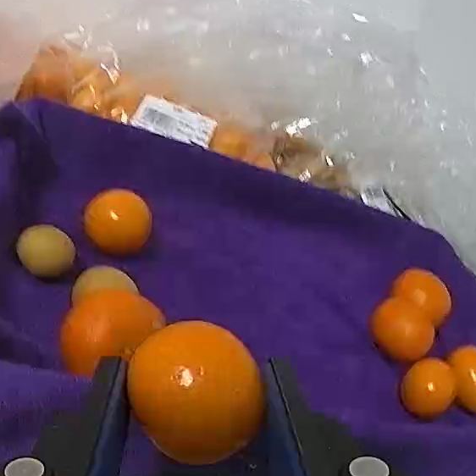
The orange: how wide (cm)?
2.8 centimetres

Where along the depth axis is the orange, counting from the camera (cm)?
10.3 centimetres

